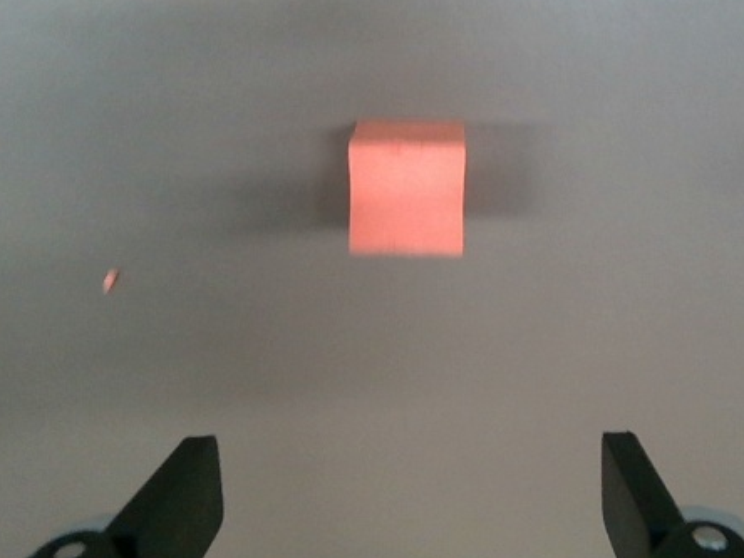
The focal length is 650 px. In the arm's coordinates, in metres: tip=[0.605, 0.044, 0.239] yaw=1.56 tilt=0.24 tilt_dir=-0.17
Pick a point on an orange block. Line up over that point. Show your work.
Orange block: pixel (408, 165)
Where the gripper would land: (443, 198)
Offset right in the image ≈ -0.018 m
Offset up in the image ≈ 0.018 m
Image right, in the arm's axes = (cos(yaw), sin(yaw)) = (cos(1.56), sin(1.56)) = (0.011, 1.000)
Image up, in the arm's axes = (-sin(yaw), cos(yaw)) = (-1.000, 0.011)
Move = offset right × image right + offset up × image up = -0.018 × (0.011, 1.000) + 0.018 × (-1.000, 0.011) = (-0.018, -0.018) m
New position = tip + move = (0.605, 0.044) + (-0.018, -0.018) = (0.587, 0.026) m
Length of the move = √((-0.018)² + (-0.018)²) = 0.025 m
Lined up already (within 0.02 m)? 0.025 ≥ 0.02, so no
